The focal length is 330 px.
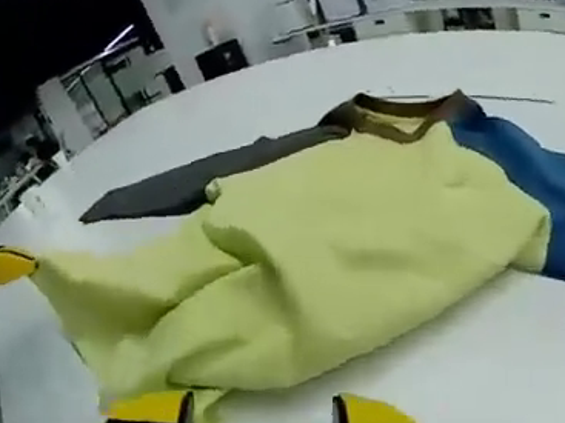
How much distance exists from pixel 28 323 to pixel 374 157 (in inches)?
16.74

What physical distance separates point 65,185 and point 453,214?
3.534ft

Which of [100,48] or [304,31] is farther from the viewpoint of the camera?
[100,48]

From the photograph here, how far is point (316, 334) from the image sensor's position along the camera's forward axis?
0.427 feet

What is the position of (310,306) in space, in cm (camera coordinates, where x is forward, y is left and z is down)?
(13.4, -1.2, 4.1)

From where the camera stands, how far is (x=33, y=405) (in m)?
0.176

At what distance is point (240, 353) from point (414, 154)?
0.701 feet

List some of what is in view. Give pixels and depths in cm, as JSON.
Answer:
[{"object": "garment", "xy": [364, 240], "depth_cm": 15.6}]

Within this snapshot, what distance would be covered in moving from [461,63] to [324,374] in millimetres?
553

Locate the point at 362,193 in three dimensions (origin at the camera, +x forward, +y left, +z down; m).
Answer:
(0.191, -0.048, -0.011)

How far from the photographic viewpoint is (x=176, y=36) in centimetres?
273.6

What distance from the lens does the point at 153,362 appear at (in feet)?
0.437

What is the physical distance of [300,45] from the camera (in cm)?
283.3

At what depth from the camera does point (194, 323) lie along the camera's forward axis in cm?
14.2

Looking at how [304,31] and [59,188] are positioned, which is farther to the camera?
[304,31]

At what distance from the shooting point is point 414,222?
0.165m

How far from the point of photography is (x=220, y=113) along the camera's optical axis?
2.281ft

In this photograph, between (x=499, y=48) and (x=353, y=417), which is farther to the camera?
(x=499, y=48)
